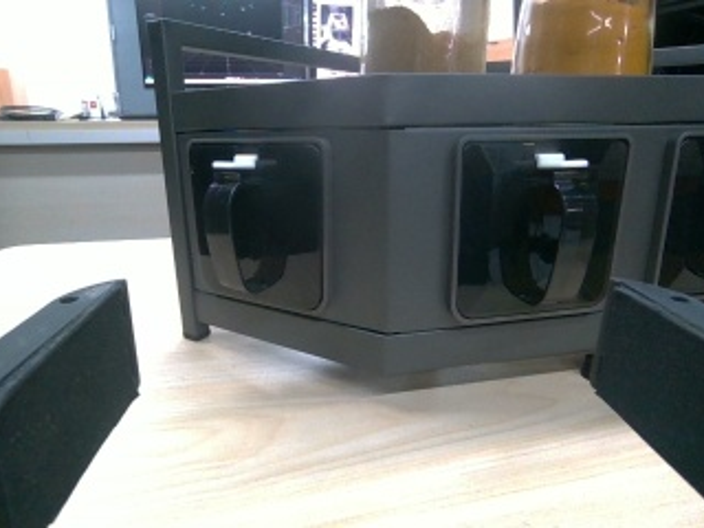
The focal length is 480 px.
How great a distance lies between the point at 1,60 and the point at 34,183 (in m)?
2.519

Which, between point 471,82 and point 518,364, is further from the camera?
point 518,364

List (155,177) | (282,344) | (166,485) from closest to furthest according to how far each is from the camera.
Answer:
(166,485)
(282,344)
(155,177)

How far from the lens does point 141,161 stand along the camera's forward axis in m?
1.472

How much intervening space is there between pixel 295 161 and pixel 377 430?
4.51 inches

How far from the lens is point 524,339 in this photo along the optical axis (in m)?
0.220

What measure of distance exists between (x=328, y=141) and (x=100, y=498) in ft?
0.496

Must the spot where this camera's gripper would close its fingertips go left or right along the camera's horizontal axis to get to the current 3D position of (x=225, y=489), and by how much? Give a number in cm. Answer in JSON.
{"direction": "left", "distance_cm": 4.3}

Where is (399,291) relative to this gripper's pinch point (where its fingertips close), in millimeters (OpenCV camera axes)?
(18, 3, 83)

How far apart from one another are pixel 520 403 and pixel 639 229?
0.093m

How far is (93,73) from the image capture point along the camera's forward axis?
10.439ft

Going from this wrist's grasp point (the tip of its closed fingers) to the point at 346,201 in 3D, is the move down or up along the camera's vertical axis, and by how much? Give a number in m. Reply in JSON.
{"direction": "up", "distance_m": 0.033}

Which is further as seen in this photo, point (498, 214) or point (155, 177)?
point (155, 177)

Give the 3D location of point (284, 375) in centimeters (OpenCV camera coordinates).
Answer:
(-3.4, 5.5, 23.6)

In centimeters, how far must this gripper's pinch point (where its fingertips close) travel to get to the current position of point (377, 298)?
8.5

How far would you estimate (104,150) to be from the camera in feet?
4.677

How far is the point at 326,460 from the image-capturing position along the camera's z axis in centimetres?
17.5

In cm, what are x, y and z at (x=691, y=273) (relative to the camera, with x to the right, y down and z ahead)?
(15.7, 0.5, 23.2)

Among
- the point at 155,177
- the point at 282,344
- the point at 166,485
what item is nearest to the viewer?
the point at 166,485

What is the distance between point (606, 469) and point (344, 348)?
0.350ft

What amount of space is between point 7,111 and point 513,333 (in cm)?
167.0

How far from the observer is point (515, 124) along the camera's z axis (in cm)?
19.5

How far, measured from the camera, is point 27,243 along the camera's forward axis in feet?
4.662

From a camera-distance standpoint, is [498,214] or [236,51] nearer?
[498,214]

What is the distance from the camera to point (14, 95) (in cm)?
314.6

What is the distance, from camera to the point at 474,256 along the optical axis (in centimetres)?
20.0

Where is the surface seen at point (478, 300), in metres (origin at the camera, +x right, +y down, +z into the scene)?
(0.053, 0.015, 0.206)
